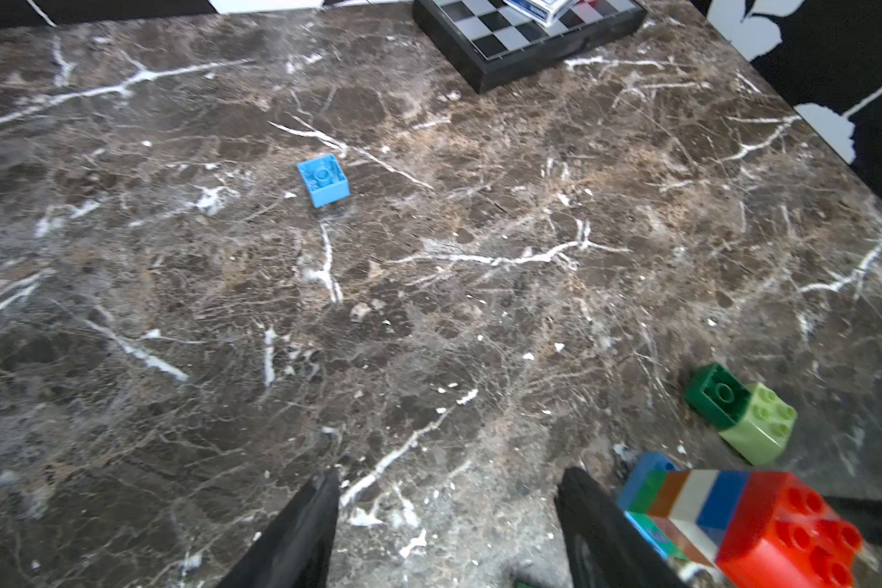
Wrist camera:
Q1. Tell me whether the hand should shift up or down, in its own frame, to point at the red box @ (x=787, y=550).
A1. down

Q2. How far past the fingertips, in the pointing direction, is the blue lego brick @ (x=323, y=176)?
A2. 25.2 cm

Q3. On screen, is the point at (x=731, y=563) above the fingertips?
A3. no

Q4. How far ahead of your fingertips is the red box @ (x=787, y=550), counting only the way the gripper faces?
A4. 1.8 cm

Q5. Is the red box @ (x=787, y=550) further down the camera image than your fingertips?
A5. yes

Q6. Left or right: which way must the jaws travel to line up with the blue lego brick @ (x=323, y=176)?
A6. left

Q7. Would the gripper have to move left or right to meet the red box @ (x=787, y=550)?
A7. right

